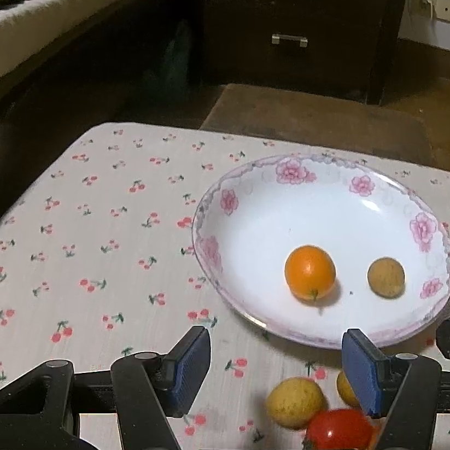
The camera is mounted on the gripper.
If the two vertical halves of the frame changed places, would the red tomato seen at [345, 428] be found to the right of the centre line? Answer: no
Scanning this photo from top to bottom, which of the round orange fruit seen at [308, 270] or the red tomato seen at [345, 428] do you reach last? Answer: the red tomato
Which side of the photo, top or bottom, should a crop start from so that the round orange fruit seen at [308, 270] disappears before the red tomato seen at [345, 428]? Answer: top
